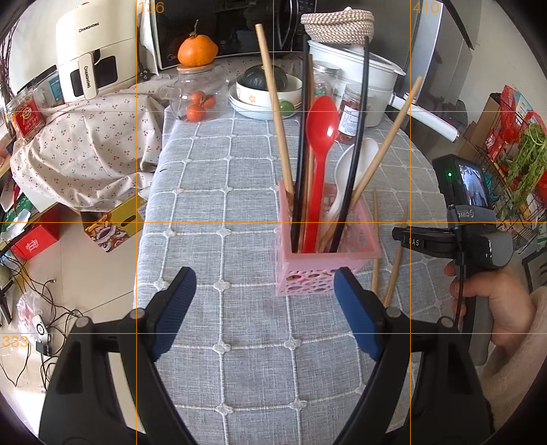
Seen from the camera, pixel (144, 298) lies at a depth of 19.9 cm.
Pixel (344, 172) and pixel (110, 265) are 68.0 cm apart.
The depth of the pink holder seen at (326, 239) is 19.0 cm.
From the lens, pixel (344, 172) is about 16.7 cm away.
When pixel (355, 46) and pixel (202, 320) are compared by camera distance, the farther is pixel (355, 46).
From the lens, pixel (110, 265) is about 51.8 cm away.
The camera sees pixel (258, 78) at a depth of 36.8 cm.
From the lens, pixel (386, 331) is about 6.4 cm away.
